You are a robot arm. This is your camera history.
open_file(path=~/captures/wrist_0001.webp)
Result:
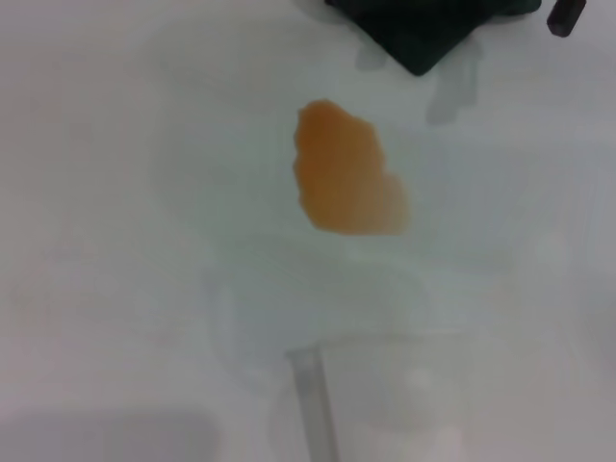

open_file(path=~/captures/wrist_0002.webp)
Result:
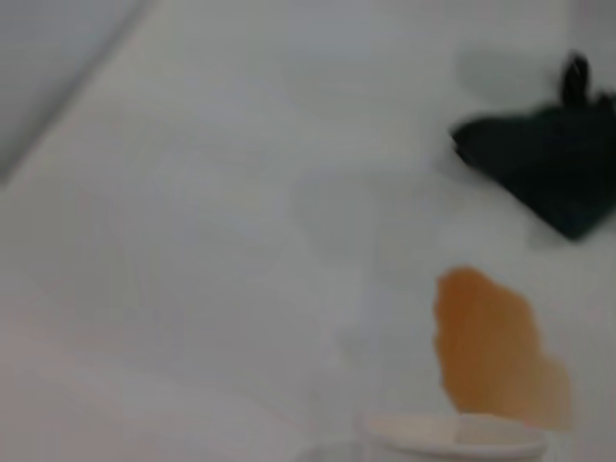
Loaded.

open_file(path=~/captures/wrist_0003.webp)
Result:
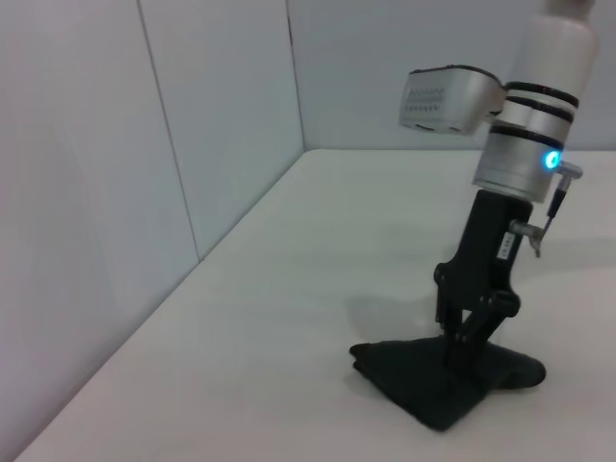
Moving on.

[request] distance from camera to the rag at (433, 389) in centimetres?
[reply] 47.3 centimetres
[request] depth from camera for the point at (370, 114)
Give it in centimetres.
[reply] 95.9 centimetres
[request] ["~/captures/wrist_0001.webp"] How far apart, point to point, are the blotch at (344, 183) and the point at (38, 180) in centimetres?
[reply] 16.9 centimetres
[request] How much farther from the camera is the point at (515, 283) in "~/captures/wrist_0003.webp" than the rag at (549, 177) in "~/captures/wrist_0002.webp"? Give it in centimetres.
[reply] 26.5 centimetres
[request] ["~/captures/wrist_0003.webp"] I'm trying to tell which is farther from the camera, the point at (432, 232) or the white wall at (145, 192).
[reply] the point at (432, 232)
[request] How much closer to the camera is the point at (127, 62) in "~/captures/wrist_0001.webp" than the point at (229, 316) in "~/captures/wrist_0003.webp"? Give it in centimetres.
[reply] 26.2 centimetres
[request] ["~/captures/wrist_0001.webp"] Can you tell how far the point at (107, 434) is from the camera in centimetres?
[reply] 27.7 centimetres
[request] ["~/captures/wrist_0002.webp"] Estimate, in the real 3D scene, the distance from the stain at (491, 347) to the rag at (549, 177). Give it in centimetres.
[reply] 11.4 centimetres
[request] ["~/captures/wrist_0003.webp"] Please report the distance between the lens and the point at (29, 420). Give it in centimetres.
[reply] 50.5 centimetres
